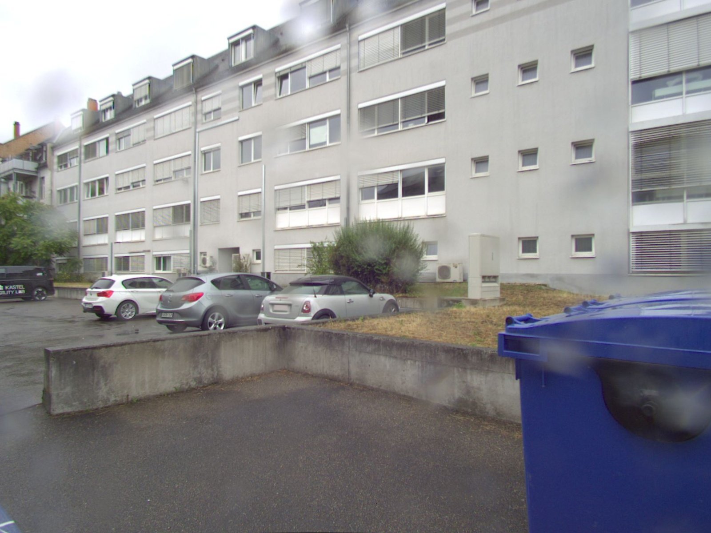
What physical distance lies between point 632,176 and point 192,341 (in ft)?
45.8

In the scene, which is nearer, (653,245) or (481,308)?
(481,308)

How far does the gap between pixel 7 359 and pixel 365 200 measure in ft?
54.6

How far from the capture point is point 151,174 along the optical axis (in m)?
29.6

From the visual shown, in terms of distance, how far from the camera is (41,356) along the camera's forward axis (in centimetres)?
759

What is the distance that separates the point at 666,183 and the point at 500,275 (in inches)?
270

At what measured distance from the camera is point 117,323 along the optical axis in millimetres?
13204

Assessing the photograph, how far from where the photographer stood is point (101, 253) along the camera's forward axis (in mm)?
33362

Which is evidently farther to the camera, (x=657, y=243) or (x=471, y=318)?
(x=657, y=243)

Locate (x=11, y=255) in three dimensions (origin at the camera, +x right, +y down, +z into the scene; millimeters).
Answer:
(-27234, -840, 33050)

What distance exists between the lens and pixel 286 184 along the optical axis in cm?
2263

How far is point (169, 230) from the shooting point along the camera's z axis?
28.6 m

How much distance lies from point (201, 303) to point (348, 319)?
4014 millimetres

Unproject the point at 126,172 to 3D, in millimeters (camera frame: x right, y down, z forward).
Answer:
(-16872, -6781, 31441)

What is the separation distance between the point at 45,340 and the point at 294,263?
13.4m

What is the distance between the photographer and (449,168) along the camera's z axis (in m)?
17.8

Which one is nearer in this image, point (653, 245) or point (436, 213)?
point (653, 245)

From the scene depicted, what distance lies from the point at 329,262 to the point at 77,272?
2744 centimetres

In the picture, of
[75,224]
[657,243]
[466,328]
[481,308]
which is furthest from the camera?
[75,224]

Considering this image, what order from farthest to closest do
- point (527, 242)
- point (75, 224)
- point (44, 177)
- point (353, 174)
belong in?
1. point (44, 177)
2. point (75, 224)
3. point (353, 174)
4. point (527, 242)

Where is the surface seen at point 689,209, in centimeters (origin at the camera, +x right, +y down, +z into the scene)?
(979, -162, 1387)

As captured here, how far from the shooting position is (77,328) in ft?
38.8

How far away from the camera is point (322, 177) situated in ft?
69.9
